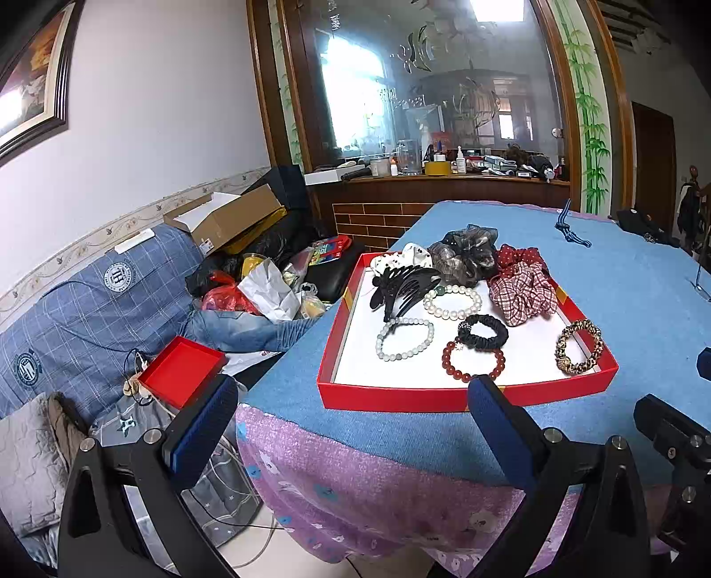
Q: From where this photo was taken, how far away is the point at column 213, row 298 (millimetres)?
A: The depth is 896 mm.
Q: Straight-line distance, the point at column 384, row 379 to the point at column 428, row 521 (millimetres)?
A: Straight line: 127 mm.
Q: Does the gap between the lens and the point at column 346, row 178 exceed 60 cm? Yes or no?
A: yes
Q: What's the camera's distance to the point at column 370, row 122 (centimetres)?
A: It's roughly 118.7 cm from the lens.
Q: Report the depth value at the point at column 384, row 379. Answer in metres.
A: That's 0.230 m.
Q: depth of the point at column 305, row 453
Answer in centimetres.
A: The point at column 305, row 453 sits about 18.0 cm away.
